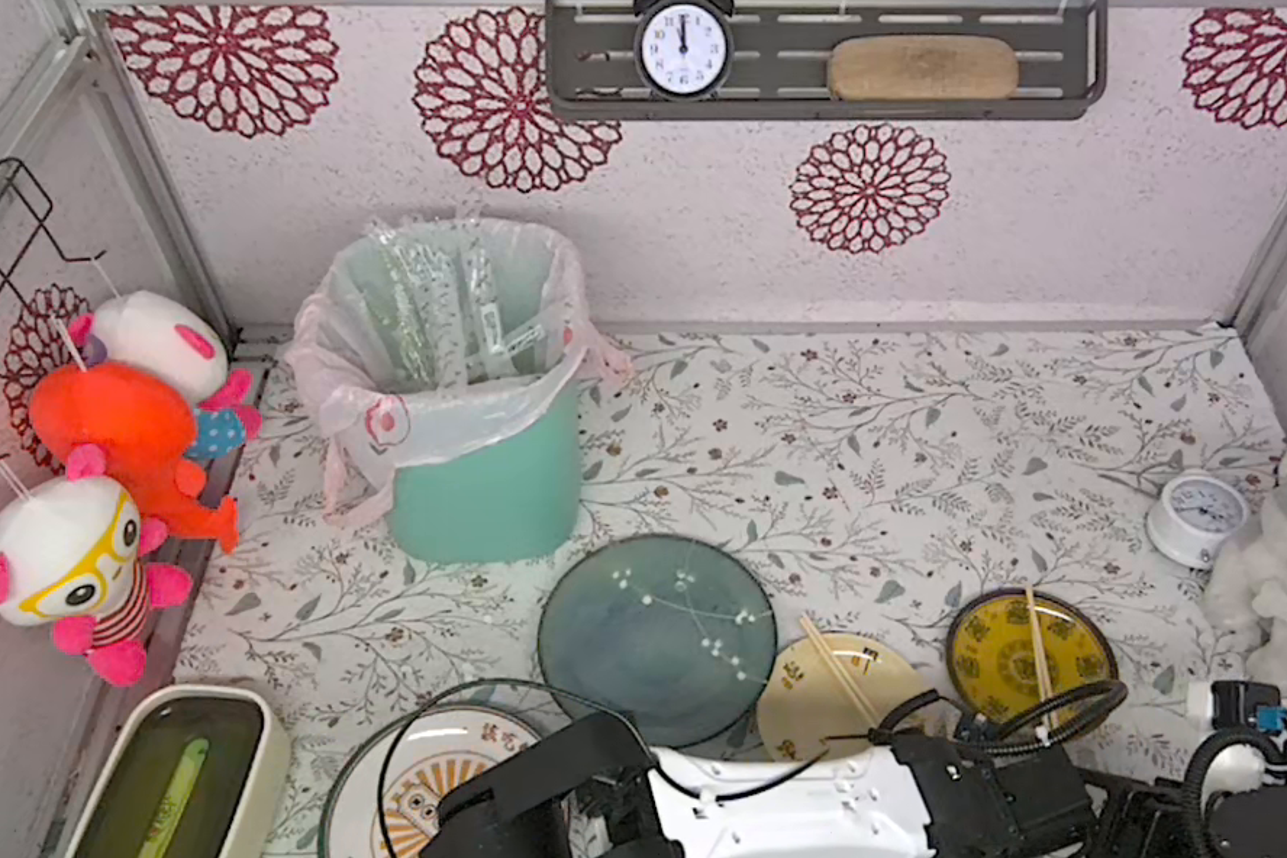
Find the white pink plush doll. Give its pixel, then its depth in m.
(158, 331), 0.954 m
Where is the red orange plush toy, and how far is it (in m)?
(106, 412), 0.913 m
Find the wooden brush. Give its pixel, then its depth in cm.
(858, 68), 92.6 cm
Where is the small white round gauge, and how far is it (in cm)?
(1196, 510), 103.1 cm
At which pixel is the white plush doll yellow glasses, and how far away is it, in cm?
(100, 587), 83.6 cm
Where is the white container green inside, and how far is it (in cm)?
(173, 758), 86.6 cm
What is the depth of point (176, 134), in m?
1.076
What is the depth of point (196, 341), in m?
0.953
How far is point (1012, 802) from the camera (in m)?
0.661
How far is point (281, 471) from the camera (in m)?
1.115
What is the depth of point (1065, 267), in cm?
122.8
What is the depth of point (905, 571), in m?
1.041
